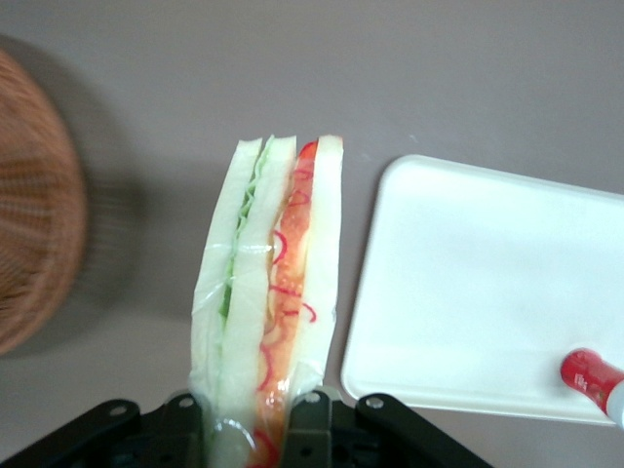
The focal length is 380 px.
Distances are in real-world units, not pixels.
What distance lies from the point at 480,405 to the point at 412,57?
38.8cm

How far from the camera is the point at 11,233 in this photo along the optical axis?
33.3 centimetres

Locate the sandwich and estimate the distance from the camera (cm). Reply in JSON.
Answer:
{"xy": [268, 292], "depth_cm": 12.2}

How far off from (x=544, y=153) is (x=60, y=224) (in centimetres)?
47.1

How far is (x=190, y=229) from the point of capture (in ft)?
1.193

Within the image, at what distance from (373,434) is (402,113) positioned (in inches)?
12.82

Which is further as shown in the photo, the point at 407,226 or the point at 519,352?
the point at 519,352

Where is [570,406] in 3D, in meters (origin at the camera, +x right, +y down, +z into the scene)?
(0.308, 0.201, 0.453)

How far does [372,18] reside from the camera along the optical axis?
1.149 ft

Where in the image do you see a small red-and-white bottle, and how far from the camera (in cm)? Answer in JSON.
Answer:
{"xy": [593, 375], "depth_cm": 40.9}

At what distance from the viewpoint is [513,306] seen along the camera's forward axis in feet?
1.372

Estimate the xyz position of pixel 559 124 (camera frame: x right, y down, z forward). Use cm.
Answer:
(25.3, -11.9, 38.8)

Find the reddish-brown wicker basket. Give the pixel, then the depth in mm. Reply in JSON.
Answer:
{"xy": [34, 253], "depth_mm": 336}

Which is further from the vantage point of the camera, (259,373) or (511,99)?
(511,99)

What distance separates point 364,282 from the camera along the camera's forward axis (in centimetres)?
39.2

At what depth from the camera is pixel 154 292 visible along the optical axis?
1.215ft

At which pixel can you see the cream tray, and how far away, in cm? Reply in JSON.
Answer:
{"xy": [468, 283], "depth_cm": 40.6}

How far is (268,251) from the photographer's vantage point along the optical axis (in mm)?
130

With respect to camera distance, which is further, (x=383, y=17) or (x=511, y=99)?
(x=511, y=99)

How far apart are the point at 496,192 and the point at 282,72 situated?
0.247 meters

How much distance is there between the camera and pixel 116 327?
0.372m
